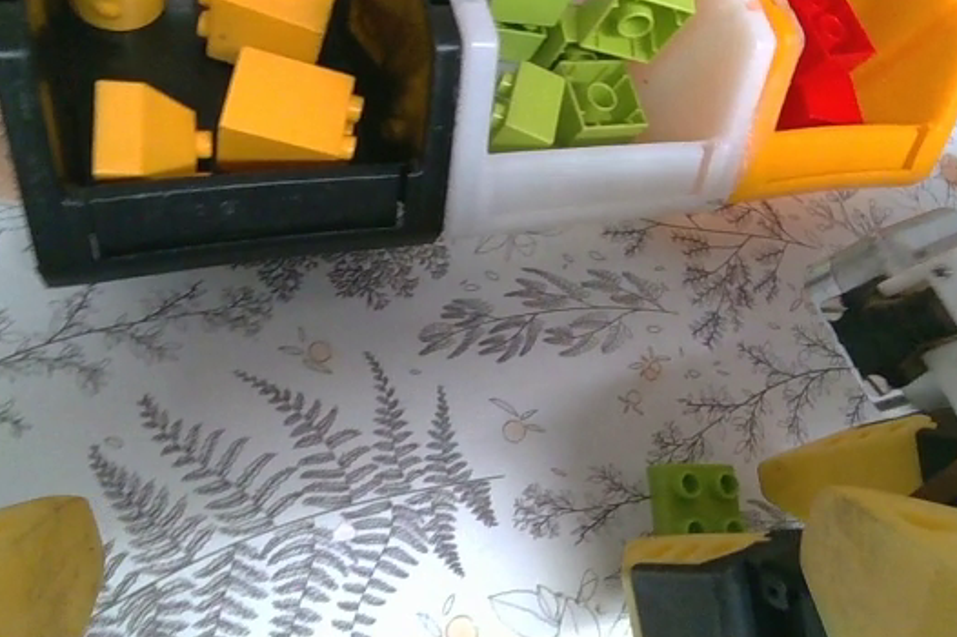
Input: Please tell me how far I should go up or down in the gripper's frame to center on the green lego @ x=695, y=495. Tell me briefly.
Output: The gripper should go 4.3 inches down.
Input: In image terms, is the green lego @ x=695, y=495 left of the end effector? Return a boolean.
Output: false
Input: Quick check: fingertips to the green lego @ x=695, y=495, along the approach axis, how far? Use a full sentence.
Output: For the fingertips to be even with the green lego @ x=695, y=495, the arm must advance 4.6 inches.
